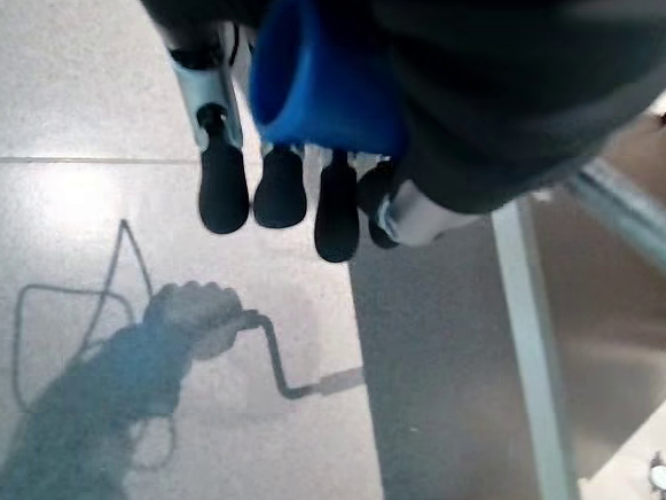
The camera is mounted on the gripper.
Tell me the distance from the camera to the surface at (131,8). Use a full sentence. The surface at (131,8) is at a depth of 40.8 cm.
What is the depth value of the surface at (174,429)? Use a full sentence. The estimated depth of the surface at (174,429) from the camera is 34.9 cm.
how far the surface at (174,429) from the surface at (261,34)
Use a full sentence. A string stretched from the surface at (174,429) to the surface at (261,34) would measure 37.8 cm.
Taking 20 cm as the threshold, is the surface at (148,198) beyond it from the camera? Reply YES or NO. YES
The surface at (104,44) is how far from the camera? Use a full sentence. Along the camera's viewing axis, the surface at (104,44) is 38.8 cm out.
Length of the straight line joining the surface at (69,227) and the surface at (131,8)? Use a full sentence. The distance from the surface at (69,227) to the surface at (131,8) is 25.7 cm.
